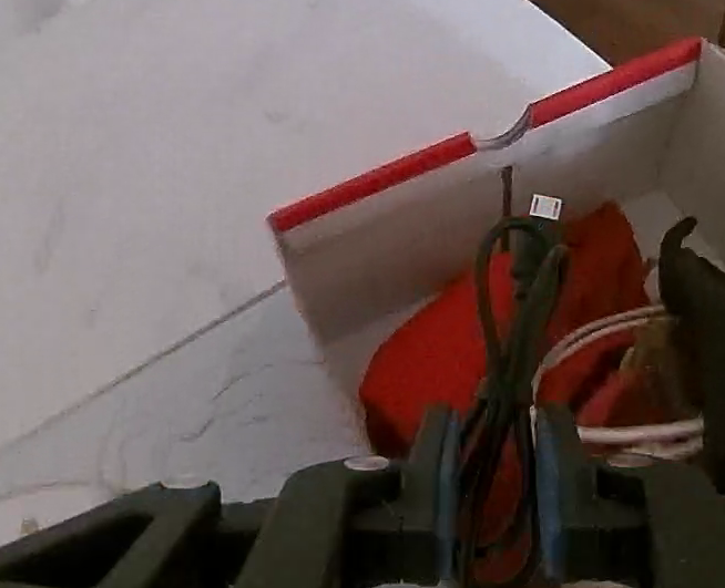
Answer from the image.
Query: Is point x=650, y=422 more in the foreground than point x=223, y=38? Write 1 for yes and 0 for no.
Result: 1
Query: camera-to-point x=249, y=130 minus camera-to-point x=145, y=474?
Result: About 0.096 metres.
Query: Identify whichever of point x=335, y=316 and point x=16, y=0 lies farther from the camera.
Result: My answer is point x=16, y=0.
